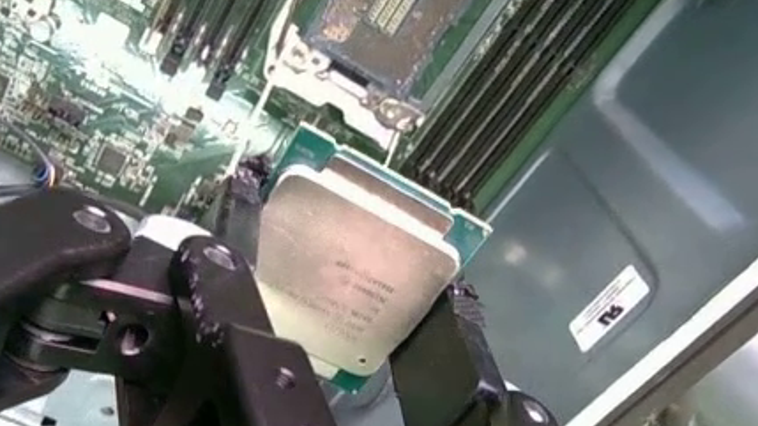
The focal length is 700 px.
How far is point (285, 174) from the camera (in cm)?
13.5
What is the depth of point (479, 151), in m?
0.315
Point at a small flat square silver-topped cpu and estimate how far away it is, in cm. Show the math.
Position in the image: (352, 283)
Endpoints: (260, 216), (427, 313)
Size in pixels = sqrt((427 - 260)**2 + (313 - 216)**2) = 193 px
Physical size ~ 4.2 cm
Distance from the camera = focal length * physical size / size in pixels = 700 * 4.2 / 193 = 15.2 cm
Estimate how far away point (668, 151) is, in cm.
24.2
